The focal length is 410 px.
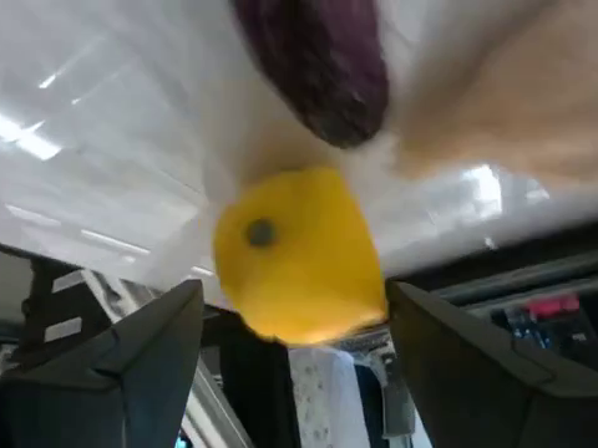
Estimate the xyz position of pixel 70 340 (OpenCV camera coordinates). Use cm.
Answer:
(-18.5, 9.4, 30.9)

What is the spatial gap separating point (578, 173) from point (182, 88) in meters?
0.082

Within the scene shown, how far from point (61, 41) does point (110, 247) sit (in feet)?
0.297

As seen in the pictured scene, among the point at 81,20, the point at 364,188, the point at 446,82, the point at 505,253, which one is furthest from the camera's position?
the point at 505,253

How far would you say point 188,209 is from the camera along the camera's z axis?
13.4 centimetres

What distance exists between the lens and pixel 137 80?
84mm

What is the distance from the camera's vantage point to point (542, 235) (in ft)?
0.655

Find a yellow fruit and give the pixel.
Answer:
(297, 254)

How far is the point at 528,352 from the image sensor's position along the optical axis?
0.071 meters

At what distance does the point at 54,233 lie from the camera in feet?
0.438

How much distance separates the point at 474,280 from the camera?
0.210 m

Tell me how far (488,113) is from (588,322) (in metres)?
0.160

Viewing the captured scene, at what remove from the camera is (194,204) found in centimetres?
13.2

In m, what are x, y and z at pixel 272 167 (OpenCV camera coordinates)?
(-0.008, -0.017, 0.120)

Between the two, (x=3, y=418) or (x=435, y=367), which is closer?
(x=3, y=418)

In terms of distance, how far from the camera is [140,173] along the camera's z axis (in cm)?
11.3

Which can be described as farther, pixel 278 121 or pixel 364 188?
pixel 364 188

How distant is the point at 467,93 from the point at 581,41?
0.020 meters
